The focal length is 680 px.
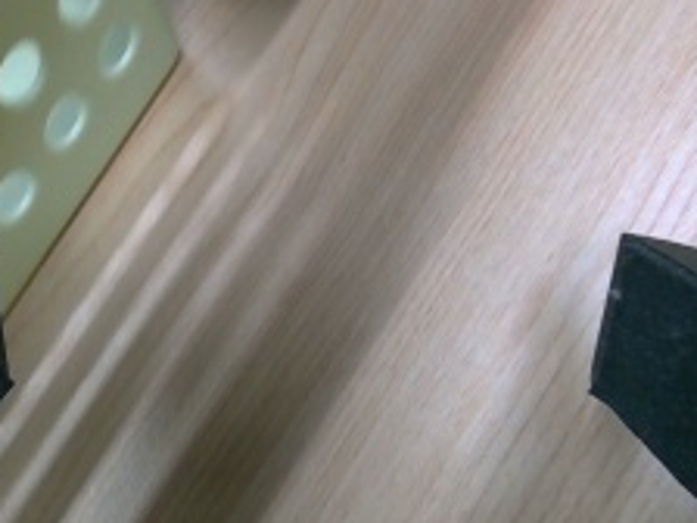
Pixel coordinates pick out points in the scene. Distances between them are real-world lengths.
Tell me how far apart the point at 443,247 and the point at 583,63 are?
0.042 meters

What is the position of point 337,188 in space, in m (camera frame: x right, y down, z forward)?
(-0.002, -0.013, 0.125)

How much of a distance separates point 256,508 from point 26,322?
55mm

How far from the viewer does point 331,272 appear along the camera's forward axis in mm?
121

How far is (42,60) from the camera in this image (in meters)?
0.092

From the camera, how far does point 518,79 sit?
12.8 centimetres

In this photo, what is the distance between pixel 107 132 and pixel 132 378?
4.5 cm

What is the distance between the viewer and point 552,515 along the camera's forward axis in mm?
111

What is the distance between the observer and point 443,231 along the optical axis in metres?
0.122

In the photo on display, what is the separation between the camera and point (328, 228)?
123mm

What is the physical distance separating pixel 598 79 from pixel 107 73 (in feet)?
0.283

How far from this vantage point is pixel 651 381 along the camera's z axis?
0.091 meters

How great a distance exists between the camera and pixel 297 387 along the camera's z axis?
0.382 ft

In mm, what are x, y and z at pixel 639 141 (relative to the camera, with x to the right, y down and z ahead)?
(49, -21, 125)

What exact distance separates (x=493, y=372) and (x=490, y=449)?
1.2cm

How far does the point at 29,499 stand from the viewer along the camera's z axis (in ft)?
0.371

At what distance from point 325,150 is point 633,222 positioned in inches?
2.11

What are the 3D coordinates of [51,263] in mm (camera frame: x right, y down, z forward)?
(-57, 0, 123)
